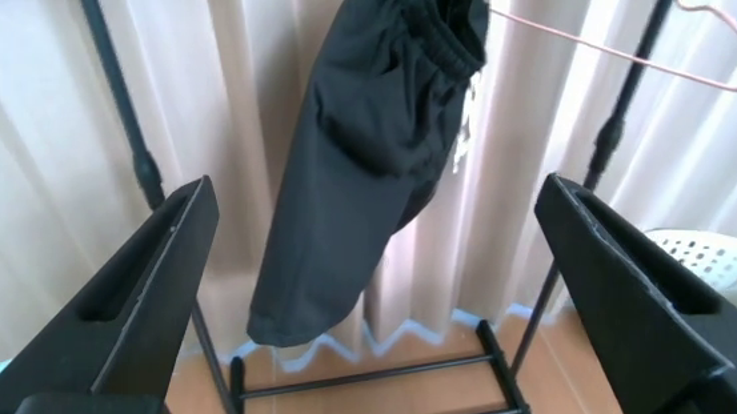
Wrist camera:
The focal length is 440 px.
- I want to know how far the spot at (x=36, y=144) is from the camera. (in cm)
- Roughly 79.2 cm.
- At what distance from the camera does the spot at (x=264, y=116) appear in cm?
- Roughly 83.2 cm.
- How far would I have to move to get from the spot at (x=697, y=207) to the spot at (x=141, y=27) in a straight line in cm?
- Roughly 128.1 cm.
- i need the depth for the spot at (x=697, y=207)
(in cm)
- Roughly 110.0 cm.
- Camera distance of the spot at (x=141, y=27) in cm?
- Roughly 67.3 cm.
